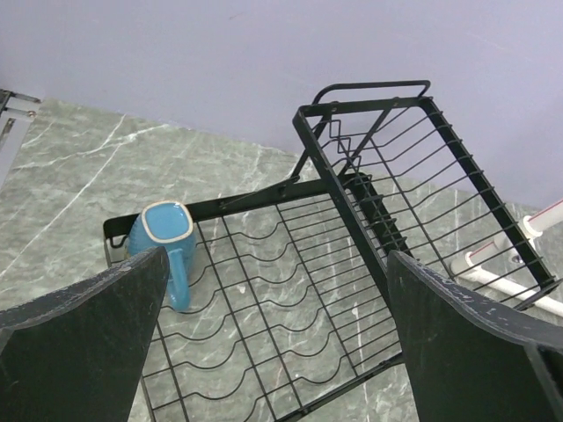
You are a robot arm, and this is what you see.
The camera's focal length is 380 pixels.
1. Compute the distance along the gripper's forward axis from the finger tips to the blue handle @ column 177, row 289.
Roughly 11.5 cm.
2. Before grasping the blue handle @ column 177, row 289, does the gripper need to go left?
Yes.
